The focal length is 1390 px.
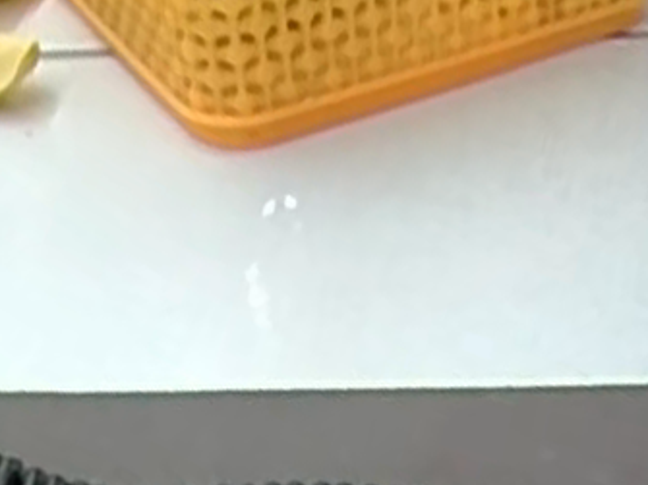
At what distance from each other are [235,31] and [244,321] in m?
0.063

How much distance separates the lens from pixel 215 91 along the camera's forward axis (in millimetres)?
306

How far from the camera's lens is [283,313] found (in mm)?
277

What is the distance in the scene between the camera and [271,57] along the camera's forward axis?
30.3 centimetres

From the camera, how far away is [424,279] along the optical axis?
0.270m

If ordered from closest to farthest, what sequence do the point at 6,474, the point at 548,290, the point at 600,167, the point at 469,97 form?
1. the point at 6,474
2. the point at 548,290
3. the point at 600,167
4. the point at 469,97

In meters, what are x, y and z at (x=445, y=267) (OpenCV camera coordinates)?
(0.024, 0.005, 0.271)

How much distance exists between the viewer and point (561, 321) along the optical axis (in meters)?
0.257

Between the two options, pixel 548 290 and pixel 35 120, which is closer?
pixel 548 290

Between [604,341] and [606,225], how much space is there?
0.117 ft

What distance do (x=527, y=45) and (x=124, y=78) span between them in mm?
99

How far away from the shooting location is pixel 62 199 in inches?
12.23

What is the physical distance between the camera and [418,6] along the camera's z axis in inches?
12.37

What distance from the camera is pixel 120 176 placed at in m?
0.309

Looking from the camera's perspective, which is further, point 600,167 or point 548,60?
point 548,60

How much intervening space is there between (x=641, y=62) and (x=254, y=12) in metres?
0.101

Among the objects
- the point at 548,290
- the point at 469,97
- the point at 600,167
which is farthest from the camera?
the point at 469,97

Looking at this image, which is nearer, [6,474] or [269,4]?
[6,474]

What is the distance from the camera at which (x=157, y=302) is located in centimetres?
29.1

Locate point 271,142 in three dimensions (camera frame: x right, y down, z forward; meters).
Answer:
(-0.012, -0.023, 0.313)

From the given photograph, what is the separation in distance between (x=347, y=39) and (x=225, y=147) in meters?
0.037

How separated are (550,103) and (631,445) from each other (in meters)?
0.121

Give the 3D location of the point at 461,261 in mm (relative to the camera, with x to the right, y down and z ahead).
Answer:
(27, 4, 273)
